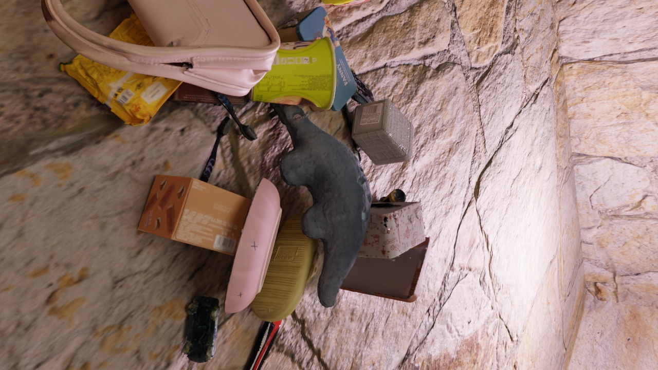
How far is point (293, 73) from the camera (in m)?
0.663
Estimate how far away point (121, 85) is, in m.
0.540
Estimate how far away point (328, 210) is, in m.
0.707
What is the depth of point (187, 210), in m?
0.569
